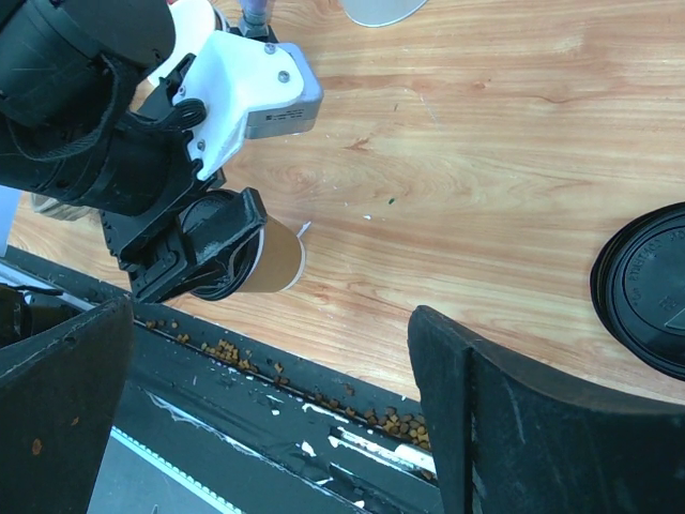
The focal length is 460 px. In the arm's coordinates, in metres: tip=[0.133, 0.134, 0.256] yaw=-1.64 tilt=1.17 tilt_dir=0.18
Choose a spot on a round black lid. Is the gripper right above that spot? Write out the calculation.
Round black lid: pixel (668, 273)
Going straight down, the gripper lands at: (447, 338)
Error right in the picture ≈ 0.131 m
Error up in the picture ≈ 0.027 m
Picture right, in the arm's axes = (cos(yaw), sin(yaw)) = (cos(-1.64), sin(-1.64)) = (-0.069, -0.998)
Picture up, in the arm's axes = (-sin(yaw), cos(yaw)) = (0.998, -0.069)
Move = error right * picture right + error up * picture up = 0.131 * (-0.069, -0.998) + 0.027 * (0.998, -0.069) = (0.018, -0.133) m
Target = tip + move = (0.133, 0.134) + (0.018, -0.133) = (0.151, 0.001) m
Length of the move = sqrt(0.018^2 + (-0.133)^2) = 0.134 m
Lined up (within 0.02 m)? 0.134 >= 0.02, so no
